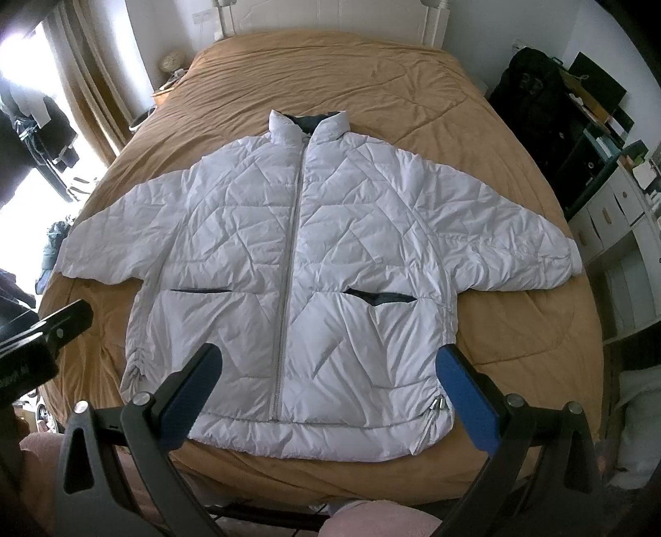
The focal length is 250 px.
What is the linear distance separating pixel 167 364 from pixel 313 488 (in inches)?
11.72

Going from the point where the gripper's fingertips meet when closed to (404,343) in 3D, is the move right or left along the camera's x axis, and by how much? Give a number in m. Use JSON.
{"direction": "right", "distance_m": 0.118}

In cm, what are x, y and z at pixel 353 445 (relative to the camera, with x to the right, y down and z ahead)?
(4.2, 23.4, 28.7)

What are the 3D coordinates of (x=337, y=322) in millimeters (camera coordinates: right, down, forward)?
(21, 72, 366)

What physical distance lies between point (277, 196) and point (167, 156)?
41.7cm

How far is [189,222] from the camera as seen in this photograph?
46.1 centimetres

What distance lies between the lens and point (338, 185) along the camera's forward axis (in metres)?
0.48

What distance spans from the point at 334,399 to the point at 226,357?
16.9 cm

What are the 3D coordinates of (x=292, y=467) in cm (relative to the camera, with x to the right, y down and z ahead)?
(-4.3, 27.3, 27.8)

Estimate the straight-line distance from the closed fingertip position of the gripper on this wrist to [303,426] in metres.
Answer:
0.25

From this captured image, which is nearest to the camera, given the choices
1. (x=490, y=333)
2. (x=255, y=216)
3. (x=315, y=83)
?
(x=490, y=333)

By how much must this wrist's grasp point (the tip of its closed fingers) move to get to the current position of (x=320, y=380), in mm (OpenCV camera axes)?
(-5, 115, 207)

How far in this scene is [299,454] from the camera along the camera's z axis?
0.28 meters

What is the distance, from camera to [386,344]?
0.35 meters

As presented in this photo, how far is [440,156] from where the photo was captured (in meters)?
0.55

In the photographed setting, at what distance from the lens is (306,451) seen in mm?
280

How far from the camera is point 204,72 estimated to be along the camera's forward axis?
89.6 centimetres

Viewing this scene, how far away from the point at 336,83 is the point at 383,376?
0.95 meters

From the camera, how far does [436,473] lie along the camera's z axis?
26.8 centimetres

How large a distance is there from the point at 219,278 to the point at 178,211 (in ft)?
0.69

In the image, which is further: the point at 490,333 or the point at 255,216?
the point at 255,216

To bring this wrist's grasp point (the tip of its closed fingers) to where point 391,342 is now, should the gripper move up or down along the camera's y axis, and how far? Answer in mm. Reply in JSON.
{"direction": "down", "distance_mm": 65}

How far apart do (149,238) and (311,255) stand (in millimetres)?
348

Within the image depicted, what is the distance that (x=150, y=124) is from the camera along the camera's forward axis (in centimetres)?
70.6

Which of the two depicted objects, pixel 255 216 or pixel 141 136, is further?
pixel 141 136

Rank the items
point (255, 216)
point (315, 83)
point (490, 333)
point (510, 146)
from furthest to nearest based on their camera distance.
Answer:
point (315, 83) > point (510, 146) > point (255, 216) > point (490, 333)

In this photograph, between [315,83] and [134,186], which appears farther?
[315,83]
